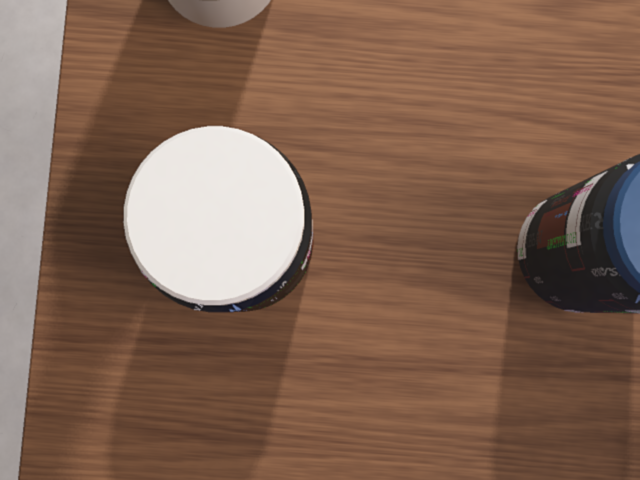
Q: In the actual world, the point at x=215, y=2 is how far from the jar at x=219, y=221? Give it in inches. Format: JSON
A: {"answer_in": 6.5}
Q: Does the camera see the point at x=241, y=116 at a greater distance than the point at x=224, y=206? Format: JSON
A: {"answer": true}
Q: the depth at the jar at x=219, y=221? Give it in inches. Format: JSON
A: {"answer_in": 12.5}
